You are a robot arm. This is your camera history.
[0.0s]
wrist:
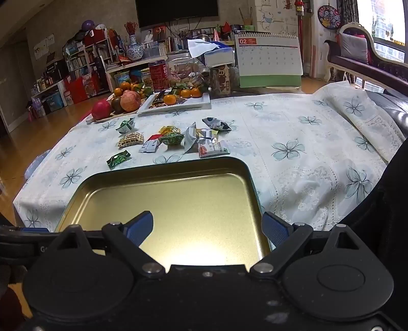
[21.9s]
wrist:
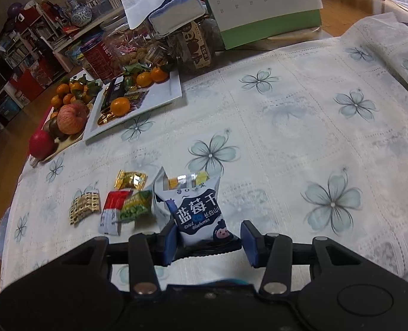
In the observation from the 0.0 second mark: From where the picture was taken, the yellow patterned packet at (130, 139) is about 17.7 in away.
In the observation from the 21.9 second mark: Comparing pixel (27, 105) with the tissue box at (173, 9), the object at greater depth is pixel (27, 105).
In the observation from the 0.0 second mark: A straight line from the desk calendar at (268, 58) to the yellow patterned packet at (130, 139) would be 21.4 in long.
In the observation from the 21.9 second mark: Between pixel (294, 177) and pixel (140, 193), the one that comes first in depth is pixel (294, 177).
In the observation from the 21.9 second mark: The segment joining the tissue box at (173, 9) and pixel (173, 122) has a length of 8.5 in.
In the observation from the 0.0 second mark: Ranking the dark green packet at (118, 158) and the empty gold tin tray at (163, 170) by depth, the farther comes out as the dark green packet.
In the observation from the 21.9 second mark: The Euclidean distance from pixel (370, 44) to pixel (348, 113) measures 9.1 in.
